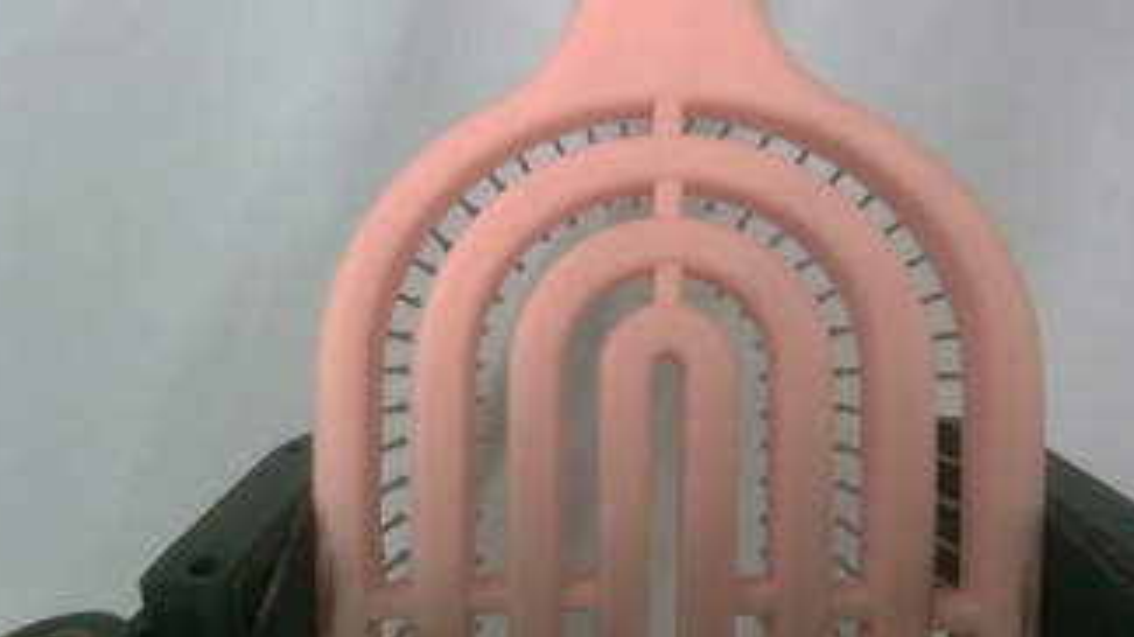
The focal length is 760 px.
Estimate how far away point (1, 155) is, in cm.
14.3
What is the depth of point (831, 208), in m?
0.08
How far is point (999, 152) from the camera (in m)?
0.15
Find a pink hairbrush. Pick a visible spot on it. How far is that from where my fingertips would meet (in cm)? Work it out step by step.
Where the fingertips would meet: at (640, 470), depth ≈ 11.4 cm
Pink hairbrush: at (680, 218), depth ≈ 7.6 cm
Ahead = object depth − fingertip depth = 7.6 − 11.4 = -3.8 cm
Right of the fingertips ≈ 0.1 cm
Down from the fingertips ≈ -2.8 cm
Straight-line distance = √(ahead² + right² + down²) = √((-3.8)² + 0.1² + (-2.8)²) = 4.7 cm
